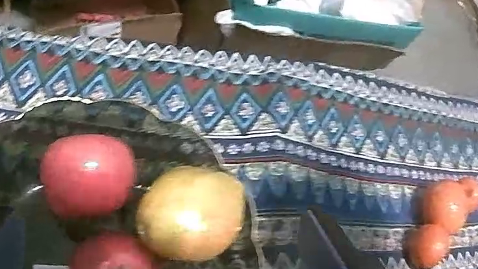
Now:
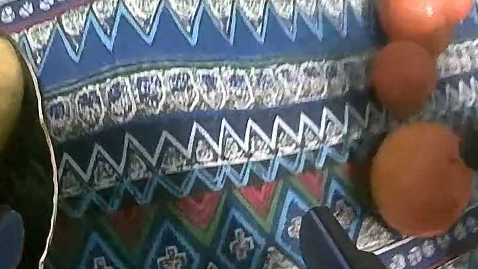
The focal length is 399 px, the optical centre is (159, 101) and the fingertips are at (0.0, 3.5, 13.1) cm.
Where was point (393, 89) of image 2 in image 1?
[419, 252]
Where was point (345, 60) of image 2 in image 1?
[395, 229]
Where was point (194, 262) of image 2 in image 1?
out of view
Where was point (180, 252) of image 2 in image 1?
out of view
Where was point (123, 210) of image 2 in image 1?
out of view
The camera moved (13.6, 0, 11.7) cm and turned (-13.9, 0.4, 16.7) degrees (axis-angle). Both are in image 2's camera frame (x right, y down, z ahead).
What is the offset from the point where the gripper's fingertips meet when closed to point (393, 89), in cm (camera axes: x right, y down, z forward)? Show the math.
Same point in image 1: (419, 252)
Lens distortion: too large to triangulate
Depth by eye ~ 21.5 cm
Right of the camera ~ 14.4 cm
Down from the camera ~ -0.7 cm
From the fingertips = (right, down, depth) - fingertips = (14.4, -0.7, 21.5) - (0.0, 3.5, 13.1) = (14.4, -4.2, 8.4) cm
Would the fingertips close on that exact spot? no
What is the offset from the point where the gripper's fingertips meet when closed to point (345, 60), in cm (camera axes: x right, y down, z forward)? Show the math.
Same point in image 1: (395, 229)
Lens distortion: too large to triangulate
Depth by eye ~ 25.2 cm
Right of the camera ~ 12.8 cm
Down from the camera ~ -2.8 cm
From the fingertips = (right, down, depth) - fingertips = (12.8, -2.8, 25.2) - (0.0, 3.5, 13.1) = (12.8, -6.3, 12.1) cm
Would the fingertips close on that exact spot? no
